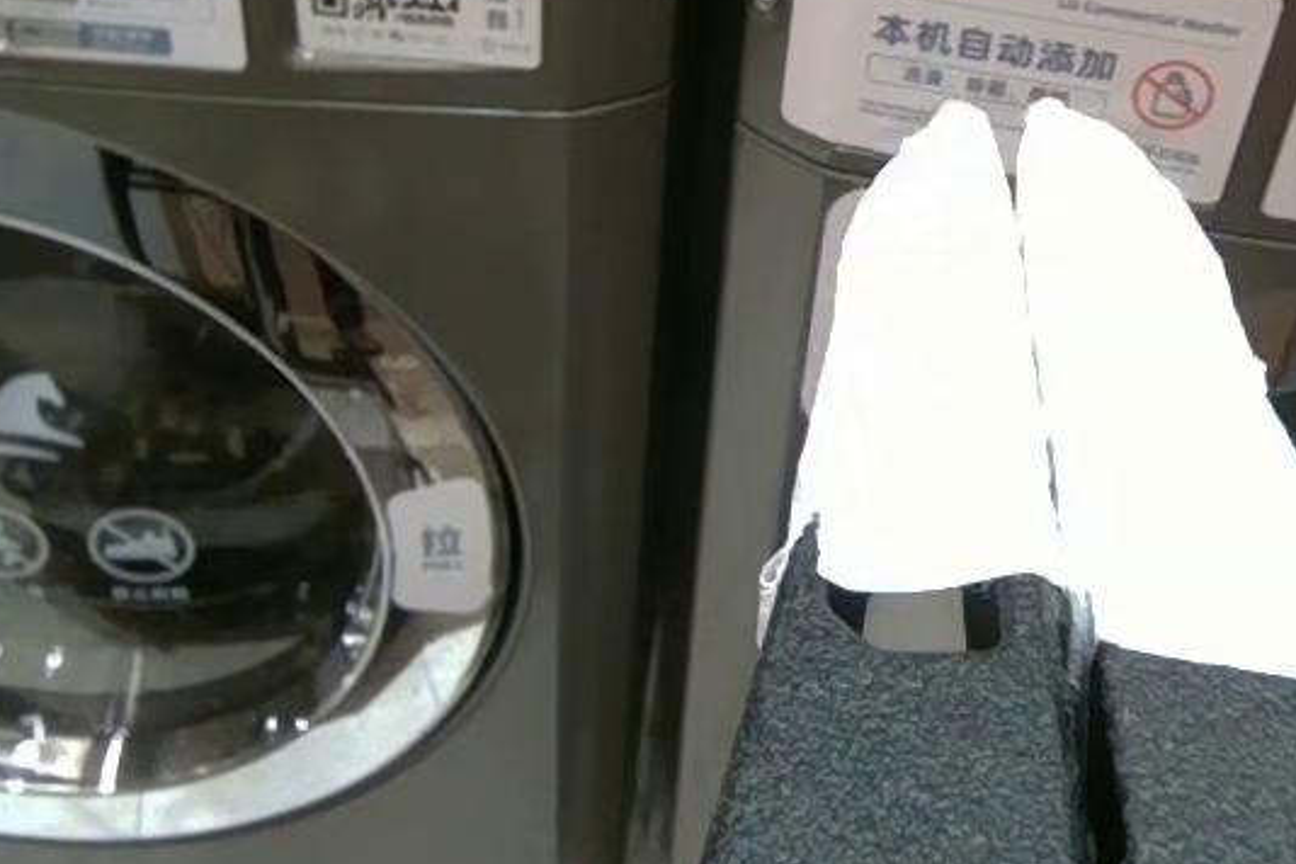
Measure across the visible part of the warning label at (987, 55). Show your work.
True span: about 19.0 cm
Edge pixels: (793, 19), (1251, 105)
Apparent span = sqrt((1251 - 793)^2 + (105 - 19)^2) = 466 px
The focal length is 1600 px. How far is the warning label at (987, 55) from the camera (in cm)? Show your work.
Depth = focal length * true span / apparent span = 1600 * 19.0 / 466 = 65.2 cm
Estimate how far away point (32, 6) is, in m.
0.64
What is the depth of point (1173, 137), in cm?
66.0
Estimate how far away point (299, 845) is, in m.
1.00
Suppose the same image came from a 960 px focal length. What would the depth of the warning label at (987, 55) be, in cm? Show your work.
Depth = focal length * true span / apparent span = 960 * 19.0 / 466 = 39.1 cm
